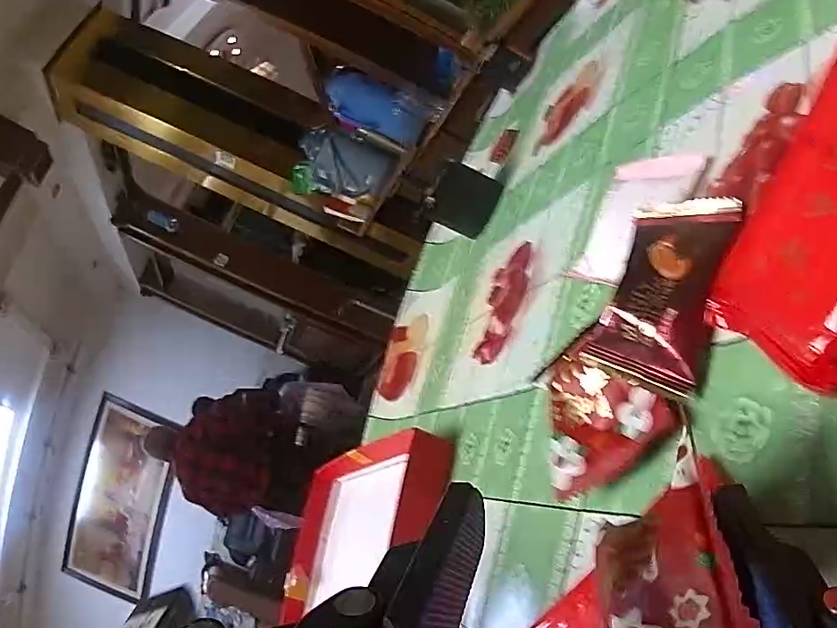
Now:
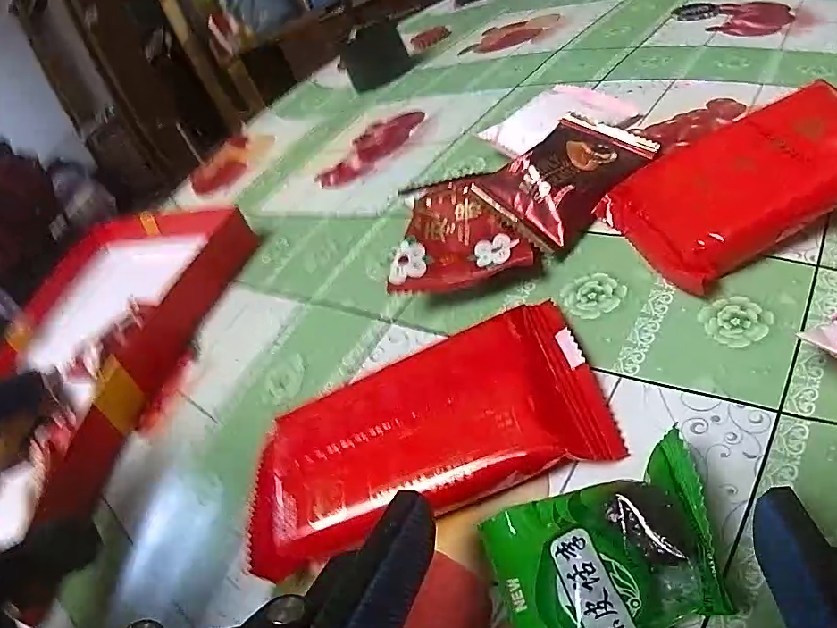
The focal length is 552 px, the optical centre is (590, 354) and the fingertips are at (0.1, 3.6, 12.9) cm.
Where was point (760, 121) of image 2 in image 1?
[817, 131]
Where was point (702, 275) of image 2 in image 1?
[835, 373]
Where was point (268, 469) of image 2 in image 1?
out of view
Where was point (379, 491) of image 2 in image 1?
out of view
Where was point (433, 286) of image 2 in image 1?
[598, 477]
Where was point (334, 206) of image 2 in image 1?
[497, 384]
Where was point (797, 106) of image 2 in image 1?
out of view
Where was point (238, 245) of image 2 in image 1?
[435, 455]
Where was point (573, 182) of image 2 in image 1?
[672, 303]
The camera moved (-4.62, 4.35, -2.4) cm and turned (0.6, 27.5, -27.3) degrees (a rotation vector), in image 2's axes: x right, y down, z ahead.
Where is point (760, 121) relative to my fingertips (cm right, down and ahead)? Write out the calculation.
Match in image 1: (817, 131)
Lens distortion: significant, but it mostly cancels in the depth
With the camera's turn undone = (817, 131) rotated by (-0.6, -27.5, 27.3) degrees = (615, 217)
Shift in x = 615 − 760 = -145 px
Pixels from centre = 615 − 590 = 25 px
Depth = (focal length × move right − pixels from centre × move ahead) ÷ shift = (552 × (-4.62) − 25 × (-2.4)) ÷ (-145) = (-2550.24 − (-60)) ÷ (-145) = -2490.24 ÷ (-145) = 17.2 cm
Right of the camera ≈ 5.9 cm
Down from the camera ≈ -8.1 cm
From the fingertips = (right, down, depth) − fingertips = (5.9, -8.1, 17.2) − (0.1, 3.6, 12.9) = (5.8, -11.7, 4.3) cm
Is that point where the fingertips would close? no
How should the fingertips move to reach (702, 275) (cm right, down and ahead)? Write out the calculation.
Match in image 1: (835, 373)
Lens distortion: significant, but it mostly cancels in the depth
With the camera's turn undone = (835, 373) rotated by (-0.6, -27.5, 27.3) degrees = (531, 419)
Shift in x = 531 − 702 = -171 px
Pixels from centre = 531 − 590 = -59 px
Depth = (focal length × move right − pixels from centre × move ahead) ÷ shift = (552 × (-4.62) − (-59) × (-2.4)) ÷ (-171) = (-2550.24 − 141.6) ÷ (-171) = -2691.84 ÷ (-171) = 15.7 cm
Right of the camera = (x − centre x) × depth ÷ focal length = (702 − 590) × 15.7 ÷ 552 = 3.2 cm
Down from the camera = (y − centre y) × depth ÷ focal length = (275 − 354) × 15.7 ÷ 552 = -2.2 cm
From the fingertips = (right, down, depth) − fingertips = (3.2, -2.2, 15.7) − (0.1, 3.6, 12.9) = (3.1, -5.8, 2.8) cm
Is that point where the fingertips would close? no
